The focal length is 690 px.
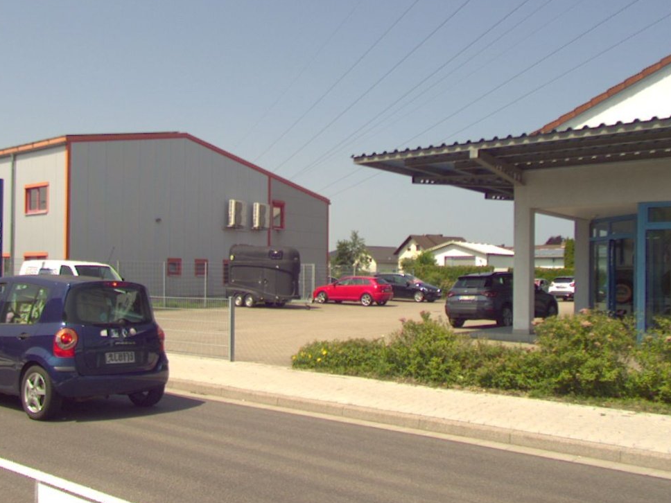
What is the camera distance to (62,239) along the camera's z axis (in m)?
29.2

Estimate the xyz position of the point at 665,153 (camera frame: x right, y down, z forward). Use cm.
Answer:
(601, -175, 1365)

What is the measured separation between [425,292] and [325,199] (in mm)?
9771

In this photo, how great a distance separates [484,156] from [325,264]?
3202 centimetres

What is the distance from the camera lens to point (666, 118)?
45.3ft

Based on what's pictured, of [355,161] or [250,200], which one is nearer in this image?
[355,161]

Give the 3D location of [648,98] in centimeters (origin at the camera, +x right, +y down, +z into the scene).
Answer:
(585, -282, 1399)

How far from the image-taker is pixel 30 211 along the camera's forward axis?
31322 mm

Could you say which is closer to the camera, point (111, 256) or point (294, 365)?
point (294, 365)

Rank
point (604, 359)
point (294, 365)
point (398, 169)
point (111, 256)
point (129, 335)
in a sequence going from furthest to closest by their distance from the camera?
point (111, 256) → point (398, 169) → point (294, 365) → point (604, 359) → point (129, 335)

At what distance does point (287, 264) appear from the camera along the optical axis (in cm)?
3091

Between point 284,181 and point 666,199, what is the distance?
29.9m

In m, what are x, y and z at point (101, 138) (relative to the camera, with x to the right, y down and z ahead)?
(-10.74, -5.08, 30.72)

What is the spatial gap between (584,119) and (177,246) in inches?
941

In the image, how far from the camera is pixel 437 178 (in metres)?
16.5

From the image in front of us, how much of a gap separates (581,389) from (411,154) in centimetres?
626

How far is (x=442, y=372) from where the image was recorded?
31.7 ft

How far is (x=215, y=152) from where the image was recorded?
121 feet

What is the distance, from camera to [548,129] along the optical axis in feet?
48.8

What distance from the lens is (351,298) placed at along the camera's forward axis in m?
35.0

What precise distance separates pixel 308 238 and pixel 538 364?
114 ft

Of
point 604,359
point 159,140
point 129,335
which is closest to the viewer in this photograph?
point 129,335

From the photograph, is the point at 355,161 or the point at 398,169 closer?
the point at 355,161
